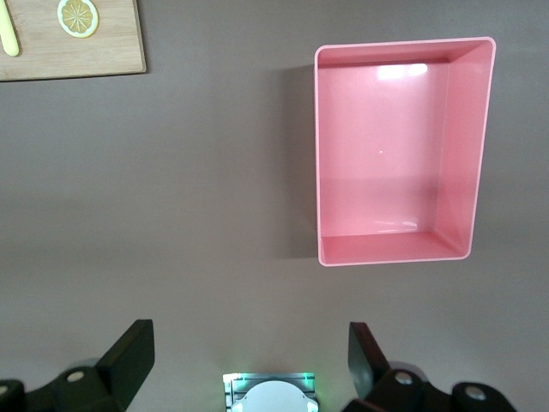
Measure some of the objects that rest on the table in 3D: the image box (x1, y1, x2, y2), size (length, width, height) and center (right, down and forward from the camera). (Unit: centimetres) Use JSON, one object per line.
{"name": "pink plastic bin", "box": [315, 38, 496, 266], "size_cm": [32.3, 23.5, 9.1], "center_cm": [18.8, -8.0, 52.7]}

